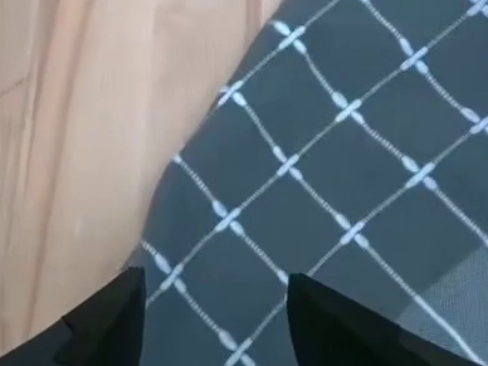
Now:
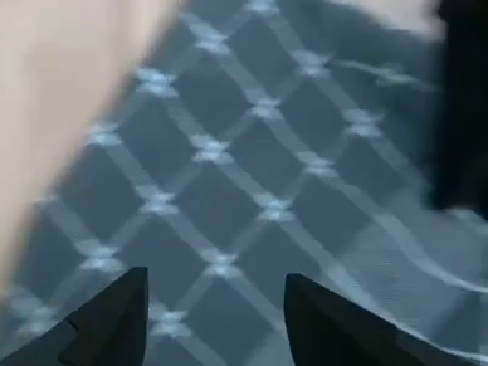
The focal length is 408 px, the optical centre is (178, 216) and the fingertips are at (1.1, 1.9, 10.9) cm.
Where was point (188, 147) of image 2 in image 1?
[331, 107]
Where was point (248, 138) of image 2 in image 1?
[389, 98]
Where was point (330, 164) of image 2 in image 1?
out of view
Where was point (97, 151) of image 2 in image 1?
[223, 112]
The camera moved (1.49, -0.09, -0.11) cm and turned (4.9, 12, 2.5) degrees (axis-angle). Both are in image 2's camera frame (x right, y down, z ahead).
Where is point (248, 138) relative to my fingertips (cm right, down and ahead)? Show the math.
Match in image 1: (389, 98)
Lens distortion: small
Without the rotation = (389, 98) rotated by (-4.9, -12, -2.5) degrees = (283, 136)
Shift in x = 283 - 248 = 35 px
Pixels from centre = 283 - 178 = 105 px
Depth = (focal length · move right - pixels from centre · move ahead) / shift = (408 · 1.49 - 105 · (-0.11)) / 35 = (607.92 - (-11.55)) / 35 = 619.47 / 35 = 17.7 cm
Right of the camera = (x - centre x) · depth / focal length = (248 - 178) · 17.7 / 408 = 3.0 cm
Down from the camera = (y - centre y) · depth / focal length = (138 - 216) · 17.7 / 408 = -3.4 cm
From the fingertips = (right, down, depth) - fingertips = (3.0, -3.4, 17.7) - (1.1, 1.9, 10.9) = (1.9, -5.3, 6.8) cm
Between the fingers? no
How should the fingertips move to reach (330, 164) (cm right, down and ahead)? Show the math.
Match in image 1: out of view, so can't triangulate
Depth ≈ 17.8 cm
Right of the camera = (x - centre x) · depth / focal length = (330 - 178) · 17.8 / 408 = 6.6 cm
Down from the camera = (y - centre y) · depth / focal length = (164 - 216) · 17.8 / 408 = -2.3 cm
From the fingertips = (right, down, depth) - fingertips = (6.6, -2.3, 17.8) - (1.1, 1.9, 10.9) = (5.5, -4.2, 6.9) cm
Between the fingers? no
